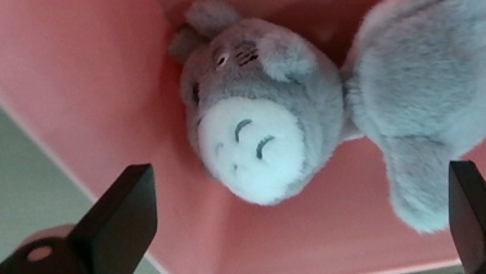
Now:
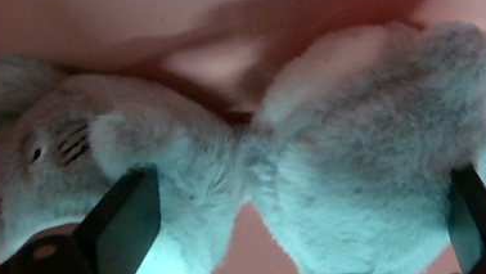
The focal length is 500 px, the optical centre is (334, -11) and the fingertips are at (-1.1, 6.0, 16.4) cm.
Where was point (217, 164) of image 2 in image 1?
[333, 88]
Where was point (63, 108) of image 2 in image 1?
[241, 33]
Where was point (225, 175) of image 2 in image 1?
[336, 98]
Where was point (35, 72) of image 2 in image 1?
[225, 10]
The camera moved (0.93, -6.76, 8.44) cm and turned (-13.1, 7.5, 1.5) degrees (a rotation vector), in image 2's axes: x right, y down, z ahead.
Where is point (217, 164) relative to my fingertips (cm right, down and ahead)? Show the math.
Match in image 1: (333, 88)
Lens distortion: small
With the camera's turn undone = (333, 88) rotated by (13.1, -7.5, -1.5) degrees = (269, -27)
Shift in y = -27 - 164 = -191 px
Pixels from centre = -27 - (-11) = -16 px
Depth = (focal length × move down - pixels from centre × move ahead) / shift = (500 × (-6.76) - (-16) × 8.44) / (-191) = (-3380 - (-135.04)) / (-191) = -3244.96 / (-191) = 17.0 cm
Right of the camera = (x - centre x) × depth / focal length = (217 - 334) × 17.0 / 500 = -4.0 cm
Down from the camera = (y - centre y) × depth / focal length = (164 - (-11)) × 17.0 / 500 = 6.0 cm
Offset = (right, down, depth) - fingertips = (-4.0, 6.0, 17.0) - (-1.1, 6.0, 16.4) = (-2.9, 0.0, 0.6) cm
Between the fingers? maybe
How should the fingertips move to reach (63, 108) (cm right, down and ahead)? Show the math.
Match in image 1: (241, 33)
Lens distortion: small
With the camera's turn undone = (241, 33) rotated by (13.1, -7.5, -1.5) degrees = (170, -79)
Shift in y = -79 - 108 = -187 px
Pixels from centre = -79 - (-11) = -68 px
Depth = (focal length × move down - pixels from centre × move ahead) / shift = (500 × (-6.76) - (-68) × 8.44) / (-187) = (-3380 - (-573.92)) / (-187) = -2806.08 / (-187) = 15.0 cm
Right of the camera = (x - centre x) × depth / focal length = (63 - 334) × 15.0 / 500 = -8.1 cm
Down from the camera = (y - centre y) × depth / focal length = (108 - (-11)) × 15.0 / 500 = 3.6 cm
Offset = (right, down, depth) - fingertips = (-8.1, 3.6, 15.0) - (-1.1, 6.0, 16.4) = (-7.0, -2.4, -1.4) cm
Between the fingers? no
